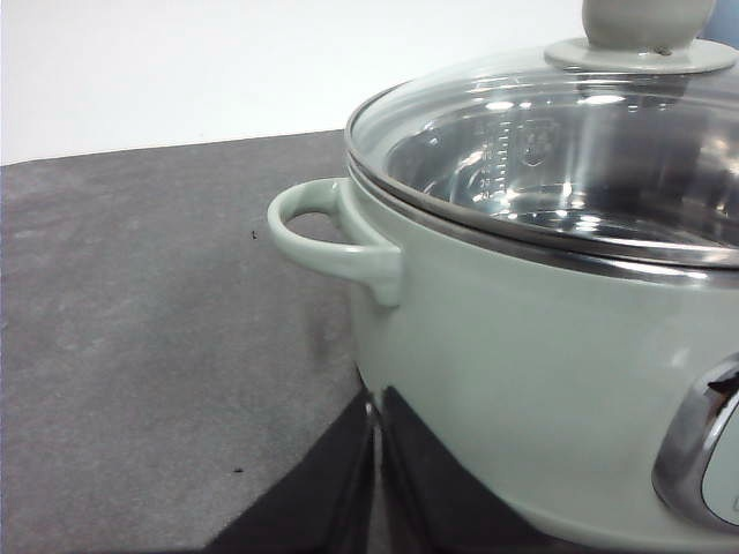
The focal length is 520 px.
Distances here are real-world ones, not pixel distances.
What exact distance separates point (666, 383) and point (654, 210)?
218 millimetres

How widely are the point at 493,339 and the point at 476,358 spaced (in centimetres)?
1.1

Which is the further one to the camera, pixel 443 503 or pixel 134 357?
pixel 134 357

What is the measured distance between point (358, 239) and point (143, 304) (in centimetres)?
24.7

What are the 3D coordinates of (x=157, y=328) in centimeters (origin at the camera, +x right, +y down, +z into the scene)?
(-15.3, 3.5, 35.6)

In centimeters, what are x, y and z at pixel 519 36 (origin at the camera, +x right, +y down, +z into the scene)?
(18.1, -32.3, 70.8)

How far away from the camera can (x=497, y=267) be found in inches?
6.02

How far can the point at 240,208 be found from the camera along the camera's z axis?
516 millimetres

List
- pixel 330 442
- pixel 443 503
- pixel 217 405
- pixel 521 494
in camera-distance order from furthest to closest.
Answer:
pixel 217 405
pixel 521 494
pixel 330 442
pixel 443 503

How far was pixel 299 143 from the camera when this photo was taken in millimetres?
680

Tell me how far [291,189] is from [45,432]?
0.195 m

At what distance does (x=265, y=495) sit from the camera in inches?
3.18

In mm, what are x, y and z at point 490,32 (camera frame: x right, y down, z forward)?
(140, -323, 698)

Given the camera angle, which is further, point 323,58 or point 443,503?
point 323,58

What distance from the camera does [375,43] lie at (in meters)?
0.676

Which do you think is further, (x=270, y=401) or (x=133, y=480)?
(x=270, y=401)

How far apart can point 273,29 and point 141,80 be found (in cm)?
17.2

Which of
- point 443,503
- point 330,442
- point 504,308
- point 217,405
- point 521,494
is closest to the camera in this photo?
point 443,503

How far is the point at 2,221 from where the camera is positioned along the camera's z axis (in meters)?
0.518

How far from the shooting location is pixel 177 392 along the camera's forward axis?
0.995ft

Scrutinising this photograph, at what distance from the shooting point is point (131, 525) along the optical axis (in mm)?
235

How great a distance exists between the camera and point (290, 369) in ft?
1.034
